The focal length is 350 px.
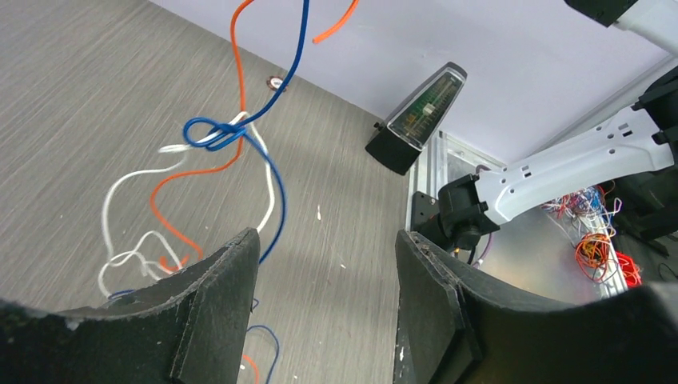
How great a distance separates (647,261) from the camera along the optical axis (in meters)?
2.510

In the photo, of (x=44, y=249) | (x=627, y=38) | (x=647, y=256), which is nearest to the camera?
(x=44, y=249)

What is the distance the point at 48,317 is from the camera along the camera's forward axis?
1.60 inches

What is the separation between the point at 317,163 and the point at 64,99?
0.360 m

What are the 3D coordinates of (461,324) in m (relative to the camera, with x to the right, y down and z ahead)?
(0.027, 0.028, 0.074)

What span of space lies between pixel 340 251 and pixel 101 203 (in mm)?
312

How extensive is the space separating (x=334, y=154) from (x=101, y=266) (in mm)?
378

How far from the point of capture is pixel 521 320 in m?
0.051

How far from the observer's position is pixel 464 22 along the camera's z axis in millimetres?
600

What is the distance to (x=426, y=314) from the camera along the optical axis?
10.1cm

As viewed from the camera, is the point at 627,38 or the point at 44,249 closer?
the point at 44,249

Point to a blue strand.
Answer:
(284, 202)

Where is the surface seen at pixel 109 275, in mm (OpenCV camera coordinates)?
(-249, 90, 371)

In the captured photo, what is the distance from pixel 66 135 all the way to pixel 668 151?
684 mm

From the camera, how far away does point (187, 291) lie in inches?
3.09

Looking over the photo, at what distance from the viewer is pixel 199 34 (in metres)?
0.628

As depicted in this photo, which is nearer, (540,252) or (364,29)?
(364,29)

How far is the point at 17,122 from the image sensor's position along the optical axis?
41.2 cm
